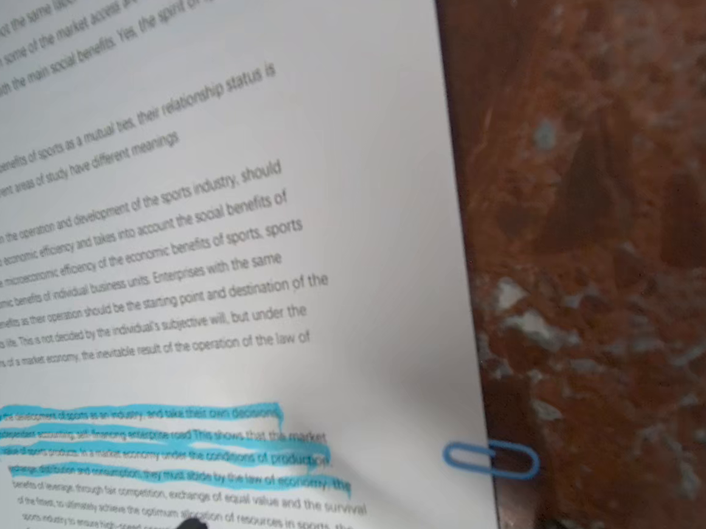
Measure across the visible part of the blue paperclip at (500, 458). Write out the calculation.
Actual size ≈ 2.2 cm
Edge pixels: (443, 450), (539, 465)
Size in the image = √((539 − 443)² + (465 − 450)²) = 97 px
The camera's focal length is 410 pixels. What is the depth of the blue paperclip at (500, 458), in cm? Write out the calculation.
Depth = focal length × actual size ÷ size in the image = 410 × 2.2 ÷ 97 = 9.3 cm
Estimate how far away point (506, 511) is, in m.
0.10
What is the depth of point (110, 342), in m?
0.13
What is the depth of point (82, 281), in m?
0.13
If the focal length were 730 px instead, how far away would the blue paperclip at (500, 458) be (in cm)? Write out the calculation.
Depth = focal length × actual size ÷ size in the image = 730 × 2.2 ÷ 97 = 16.6 cm
